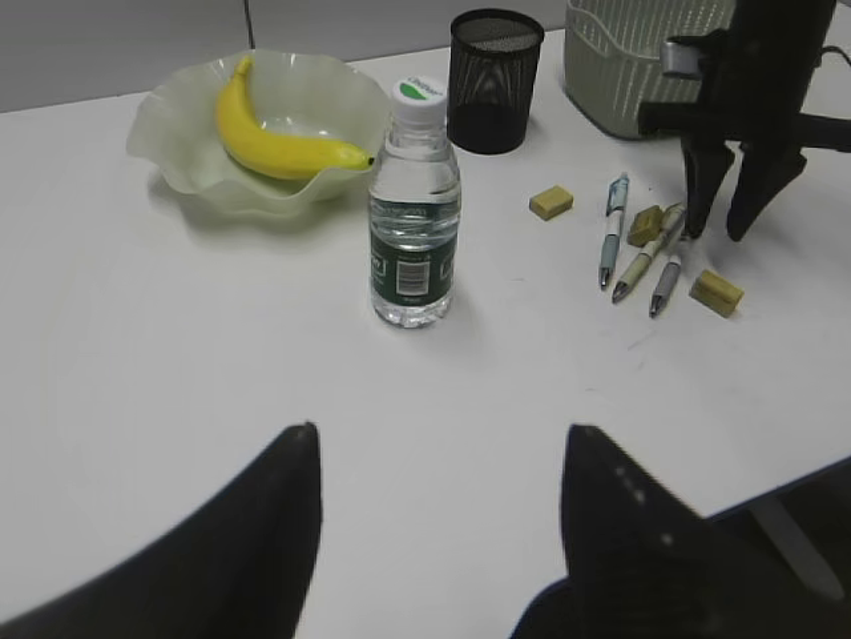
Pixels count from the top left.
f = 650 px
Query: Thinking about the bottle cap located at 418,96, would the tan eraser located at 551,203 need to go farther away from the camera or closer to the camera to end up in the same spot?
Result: Closer.
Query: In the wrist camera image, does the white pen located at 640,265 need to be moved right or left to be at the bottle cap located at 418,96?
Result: Left.
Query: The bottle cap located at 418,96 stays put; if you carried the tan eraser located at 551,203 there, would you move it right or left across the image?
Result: Left.
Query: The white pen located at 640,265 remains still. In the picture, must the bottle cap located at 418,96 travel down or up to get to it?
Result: Down.
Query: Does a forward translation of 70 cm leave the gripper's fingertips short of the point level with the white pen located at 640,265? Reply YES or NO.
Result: NO.
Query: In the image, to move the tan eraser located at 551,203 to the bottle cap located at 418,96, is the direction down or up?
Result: Up.
